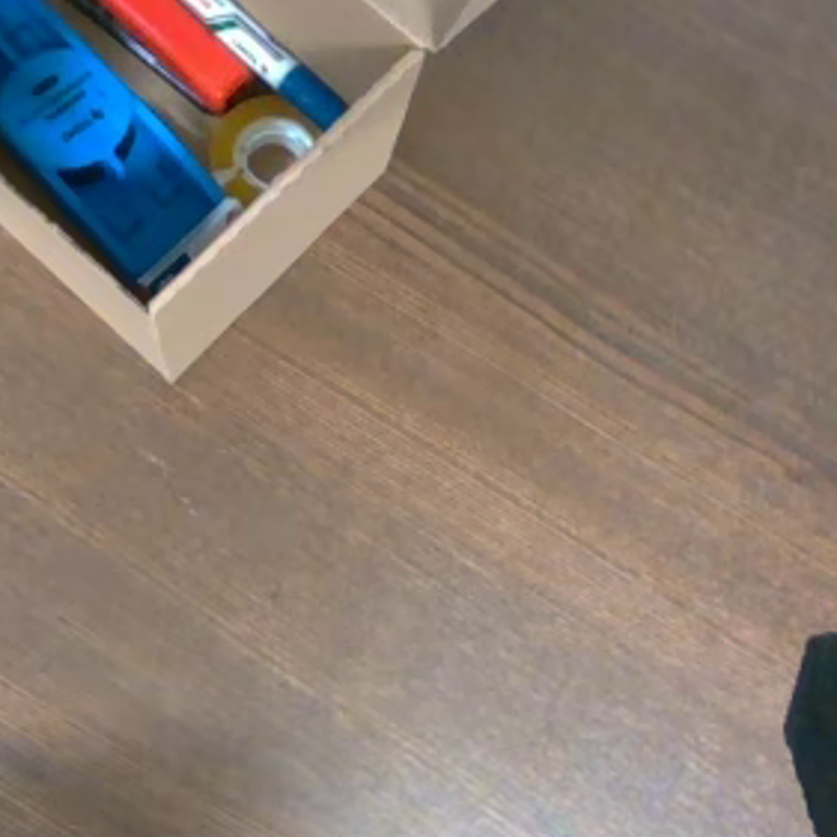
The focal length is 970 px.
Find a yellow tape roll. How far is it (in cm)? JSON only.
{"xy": [266, 126], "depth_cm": 41.5}
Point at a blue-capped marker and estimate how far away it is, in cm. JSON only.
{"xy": [233, 25], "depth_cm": 39.9}
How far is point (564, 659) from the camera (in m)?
0.38
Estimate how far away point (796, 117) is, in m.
0.46
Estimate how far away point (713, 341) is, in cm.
42.4
